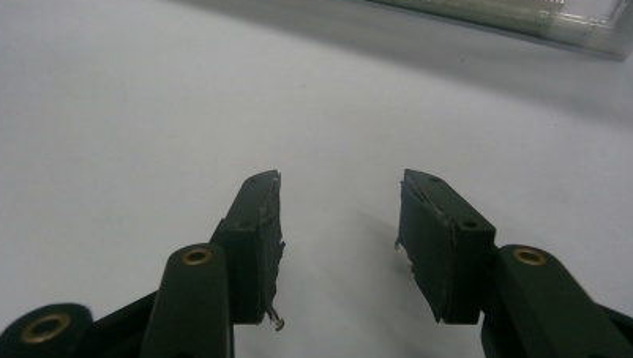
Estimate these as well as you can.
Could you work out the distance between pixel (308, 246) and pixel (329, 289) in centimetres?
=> 1.7 centimetres
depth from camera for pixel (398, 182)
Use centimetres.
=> 13.6 centimetres
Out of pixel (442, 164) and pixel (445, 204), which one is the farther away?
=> pixel (442, 164)
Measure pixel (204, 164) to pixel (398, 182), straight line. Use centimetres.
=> 8.5 centimetres
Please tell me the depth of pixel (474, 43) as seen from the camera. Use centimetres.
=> 17.1 centimetres
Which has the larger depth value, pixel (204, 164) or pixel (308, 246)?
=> pixel (204, 164)
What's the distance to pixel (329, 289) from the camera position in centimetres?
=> 11.7 centimetres
